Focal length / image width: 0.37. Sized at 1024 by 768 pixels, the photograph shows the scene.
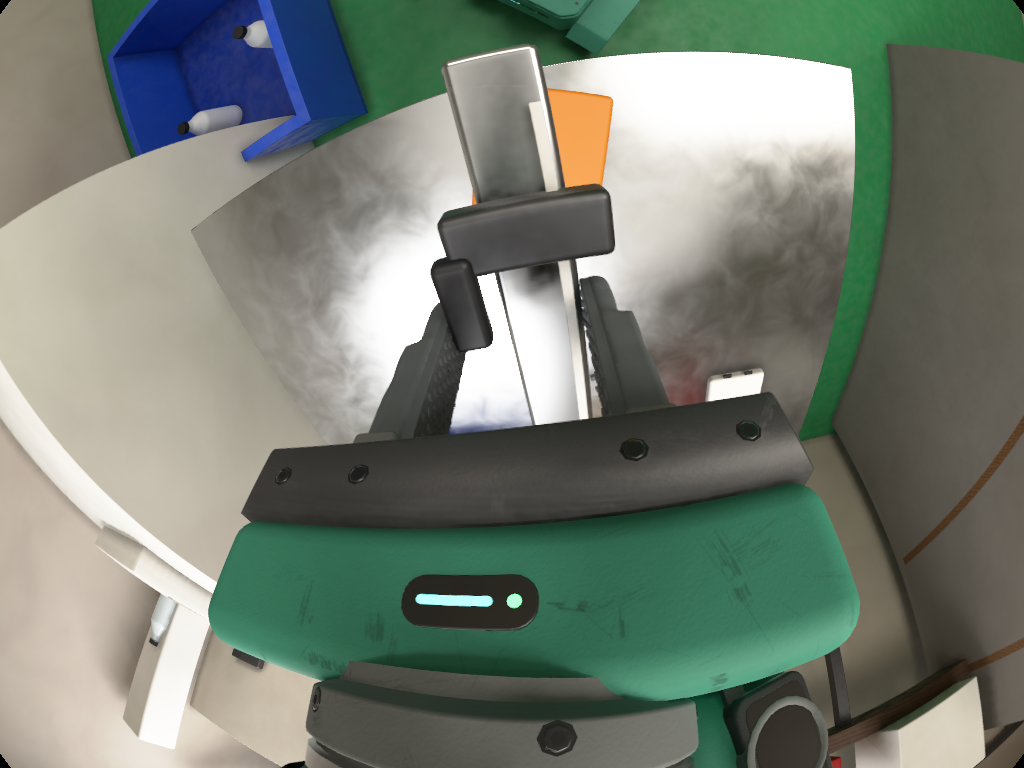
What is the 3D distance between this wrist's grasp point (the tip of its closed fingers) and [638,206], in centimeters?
31.8

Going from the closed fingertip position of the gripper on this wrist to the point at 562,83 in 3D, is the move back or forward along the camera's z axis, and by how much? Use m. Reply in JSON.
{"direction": "forward", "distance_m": 0.150}

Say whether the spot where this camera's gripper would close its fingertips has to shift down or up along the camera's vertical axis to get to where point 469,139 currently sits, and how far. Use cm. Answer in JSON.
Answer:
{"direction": "up", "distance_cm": 4.5}

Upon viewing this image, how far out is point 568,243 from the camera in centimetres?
11.0

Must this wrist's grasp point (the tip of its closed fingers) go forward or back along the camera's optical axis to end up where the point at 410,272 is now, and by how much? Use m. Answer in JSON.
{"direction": "forward", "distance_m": 0.308}

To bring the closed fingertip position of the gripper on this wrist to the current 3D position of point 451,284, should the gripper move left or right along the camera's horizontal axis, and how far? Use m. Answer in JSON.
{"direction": "left", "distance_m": 0.023}

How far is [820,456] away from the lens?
1.691m

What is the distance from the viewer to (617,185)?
14.47 inches

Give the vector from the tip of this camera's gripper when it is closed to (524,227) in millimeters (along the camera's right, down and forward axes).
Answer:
(0, -17, -43)

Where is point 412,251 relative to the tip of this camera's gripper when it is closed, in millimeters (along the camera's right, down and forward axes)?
(-126, -133, 289)

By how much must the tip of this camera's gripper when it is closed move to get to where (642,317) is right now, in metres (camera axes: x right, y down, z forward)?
(0.167, -0.057, 0.325)

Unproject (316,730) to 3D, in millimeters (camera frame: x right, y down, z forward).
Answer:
(-25, 43, 29)

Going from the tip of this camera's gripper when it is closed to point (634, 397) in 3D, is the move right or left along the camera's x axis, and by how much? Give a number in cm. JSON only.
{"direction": "right", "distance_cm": 2.4}

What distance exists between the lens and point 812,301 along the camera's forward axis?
1.381 feet

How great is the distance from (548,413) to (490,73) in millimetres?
141

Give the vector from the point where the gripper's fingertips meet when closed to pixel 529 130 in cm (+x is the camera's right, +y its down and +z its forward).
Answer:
(0.1, -4.7, -5.2)

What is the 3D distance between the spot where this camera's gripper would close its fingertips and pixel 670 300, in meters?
0.372

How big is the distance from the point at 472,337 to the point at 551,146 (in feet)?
0.226

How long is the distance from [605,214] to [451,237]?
0.047 m

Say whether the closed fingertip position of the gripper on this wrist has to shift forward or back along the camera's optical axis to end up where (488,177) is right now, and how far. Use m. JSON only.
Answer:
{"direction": "back", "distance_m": 0.042}
